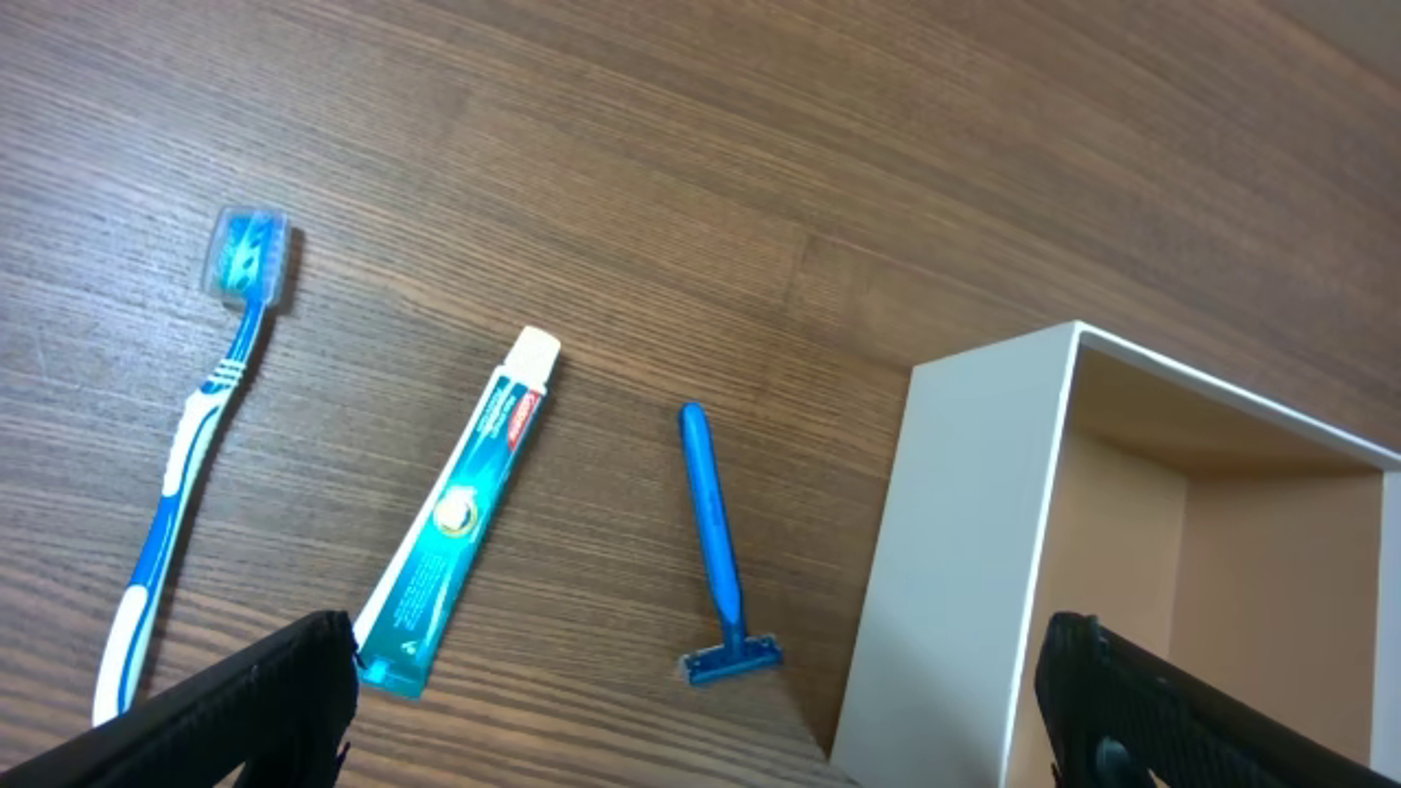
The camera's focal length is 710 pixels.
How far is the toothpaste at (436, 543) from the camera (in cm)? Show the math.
Real size ≈ 14.2 cm
Edge pixels: (376, 687), (526, 329)
Size in pixels = √((526 − 376)² + (687 − 329)²) = 388 px
Depth = focal length × real size ÷ size in pixels = 710 × 14.2 ÷ 388 = 26.0 cm
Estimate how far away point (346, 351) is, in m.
0.272
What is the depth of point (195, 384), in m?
0.255
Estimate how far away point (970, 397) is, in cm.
29.4
